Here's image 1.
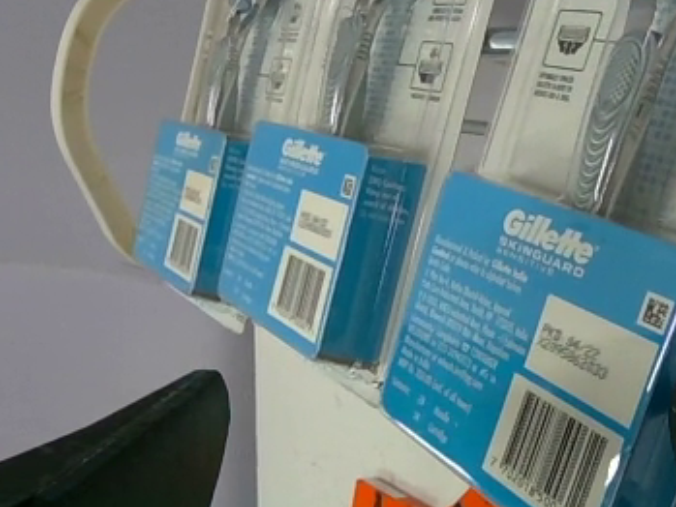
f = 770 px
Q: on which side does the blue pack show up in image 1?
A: right
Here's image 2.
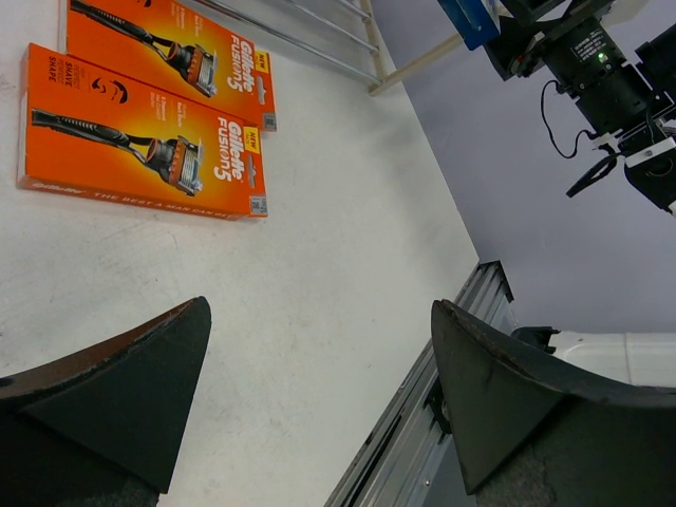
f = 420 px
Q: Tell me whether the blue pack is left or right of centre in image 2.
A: right
